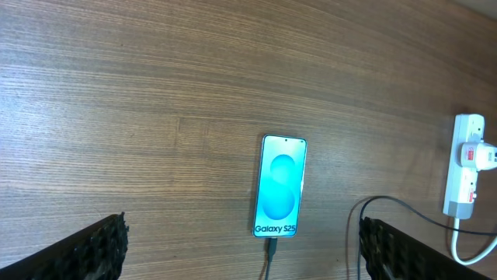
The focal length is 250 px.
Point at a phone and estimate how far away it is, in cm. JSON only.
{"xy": [283, 152], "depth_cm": 36.4}
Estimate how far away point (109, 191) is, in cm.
29.4
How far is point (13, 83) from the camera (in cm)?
26.0
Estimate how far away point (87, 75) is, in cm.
28.2
